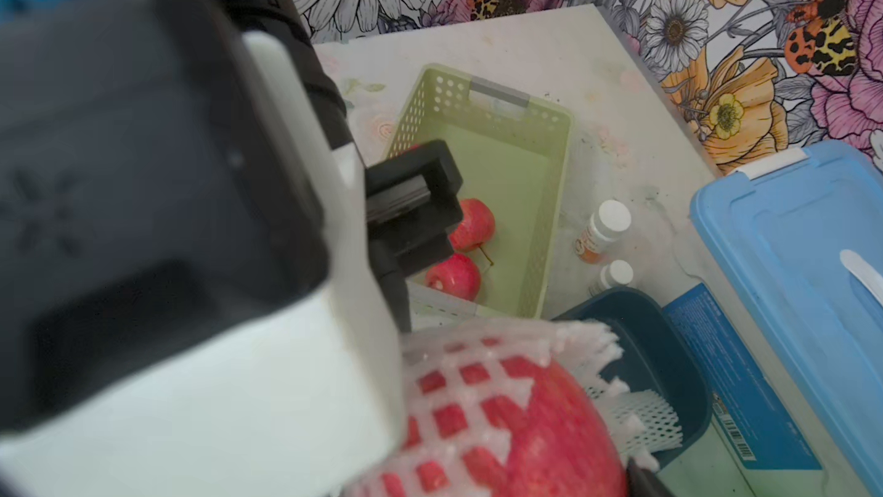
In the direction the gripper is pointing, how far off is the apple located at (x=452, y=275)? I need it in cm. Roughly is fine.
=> 32 centimetres
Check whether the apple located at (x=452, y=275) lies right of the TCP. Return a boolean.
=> false
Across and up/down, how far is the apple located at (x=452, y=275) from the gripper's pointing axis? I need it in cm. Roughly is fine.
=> 3 centimetres left / 13 centimetres down
